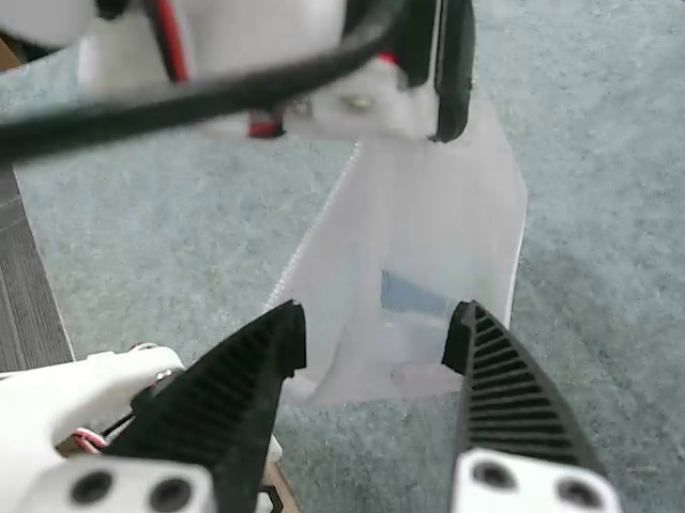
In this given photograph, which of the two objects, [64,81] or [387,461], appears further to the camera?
[64,81]

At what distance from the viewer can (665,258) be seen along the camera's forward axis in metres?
0.33

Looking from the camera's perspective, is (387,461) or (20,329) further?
(20,329)

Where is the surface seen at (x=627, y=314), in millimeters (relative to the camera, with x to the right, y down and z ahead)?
(186, 41, 312)

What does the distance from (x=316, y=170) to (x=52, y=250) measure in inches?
9.05

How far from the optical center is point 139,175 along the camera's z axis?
0.43 m

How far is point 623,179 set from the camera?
0.36 m

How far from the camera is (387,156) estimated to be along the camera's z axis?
15.9cm

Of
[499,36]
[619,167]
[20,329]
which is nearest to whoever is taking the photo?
[619,167]

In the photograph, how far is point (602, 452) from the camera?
277mm

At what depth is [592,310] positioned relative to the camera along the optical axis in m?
0.32

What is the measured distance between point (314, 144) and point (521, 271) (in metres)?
0.20

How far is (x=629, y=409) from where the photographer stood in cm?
28.5

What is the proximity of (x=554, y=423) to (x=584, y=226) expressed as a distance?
0.29 m

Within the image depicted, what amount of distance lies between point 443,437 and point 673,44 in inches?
15.26

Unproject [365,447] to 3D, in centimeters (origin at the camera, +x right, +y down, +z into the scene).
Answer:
(1.8, 12.0, 29.7)

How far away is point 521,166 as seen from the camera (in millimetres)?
378

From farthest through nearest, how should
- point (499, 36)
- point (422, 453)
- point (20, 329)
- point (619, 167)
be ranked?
1. point (20, 329)
2. point (499, 36)
3. point (619, 167)
4. point (422, 453)

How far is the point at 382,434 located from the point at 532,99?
29.6 centimetres

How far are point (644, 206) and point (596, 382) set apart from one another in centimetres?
13.7

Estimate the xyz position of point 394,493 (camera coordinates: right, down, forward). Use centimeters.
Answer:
(3.4, 14.0, 28.3)

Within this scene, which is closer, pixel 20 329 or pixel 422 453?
pixel 422 453

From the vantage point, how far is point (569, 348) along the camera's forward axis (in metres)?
0.31
